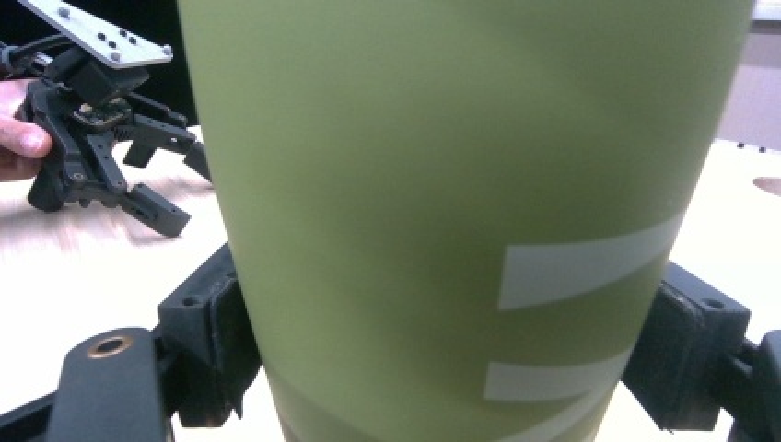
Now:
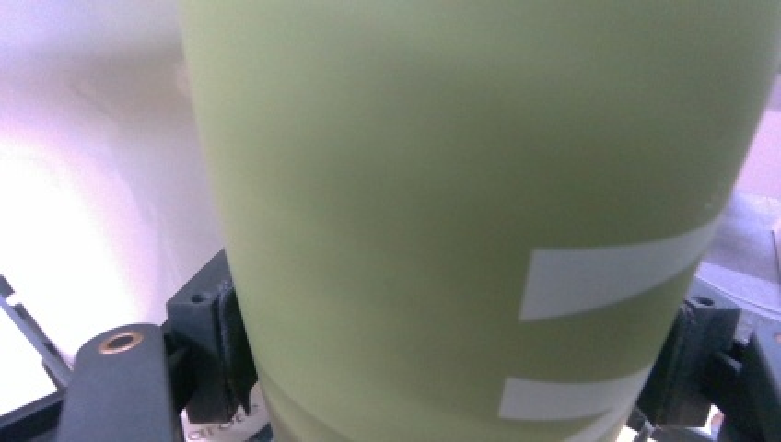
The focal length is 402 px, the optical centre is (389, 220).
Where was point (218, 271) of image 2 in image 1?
on the gripper
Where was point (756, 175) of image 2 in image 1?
out of view
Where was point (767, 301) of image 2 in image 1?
out of view
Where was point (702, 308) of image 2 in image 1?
on the gripper
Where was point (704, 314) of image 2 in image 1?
on the gripper
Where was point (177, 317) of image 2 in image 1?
on the gripper
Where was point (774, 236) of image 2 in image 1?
out of view
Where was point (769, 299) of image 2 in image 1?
out of view
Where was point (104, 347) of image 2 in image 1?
on the gripper
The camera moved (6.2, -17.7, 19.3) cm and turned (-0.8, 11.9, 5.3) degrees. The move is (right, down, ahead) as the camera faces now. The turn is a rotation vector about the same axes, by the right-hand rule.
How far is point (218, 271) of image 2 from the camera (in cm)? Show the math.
Match in image 1: it moves with the camera, so can't triangulate
Depth ≈ 7.5 cm
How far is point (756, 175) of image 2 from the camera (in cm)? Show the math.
Match in image 1: out of view, so can't triangulate
Depth ≈ 114.2 cm
